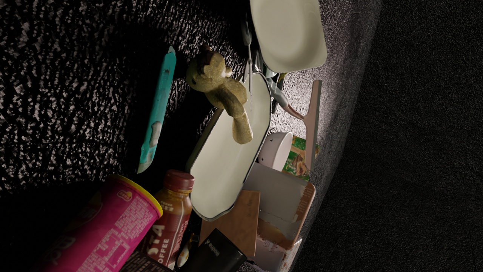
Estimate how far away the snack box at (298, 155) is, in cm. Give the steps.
Edges: (305, 139), (292, 175)
True size across the line of sight ≈ 11.1 cm
Size in pixels = √((305 - 292)² + (175 - 139)²) = 38 px
Focal length ≈ 350 px
Distance from the camera = focal length × true size / size in pixels = 350 × 11.1 / 38 = 102.2 cm
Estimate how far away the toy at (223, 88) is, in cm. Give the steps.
Edges: (190, 61), (252, 137)
True size across the line of sight ≈ 13.5 cm
Size in pixels = √((252 - 190)² + (137 - 61)²) = 98 px
Distance from the camera = focal length × true size / size in pixels = 350 × 13.5 / 98 = 48.2 cm
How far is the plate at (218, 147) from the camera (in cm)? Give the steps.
Edges: (263, 75), (195, 212)
True size across the line of sight ≈ 25.8 cm
Size in pixels = √((263 - 195)² + (212 - 75)²) = 153 px
Distance from the camera = focal length × true size / size in pixels = 350 × 25.8 / 153 = 59.0 cm
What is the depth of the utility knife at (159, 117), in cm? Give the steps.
Edges: (172, 47), (142, 172)
True size across the line of sight ≈ 15.3 cm
Size in pixels = √((172 - 142)² + (172 - 47)²) = 129 px
Distance from the camera = focal length × true size / size in pixels = 350 × 15.3 / 129 = 41.5 cm
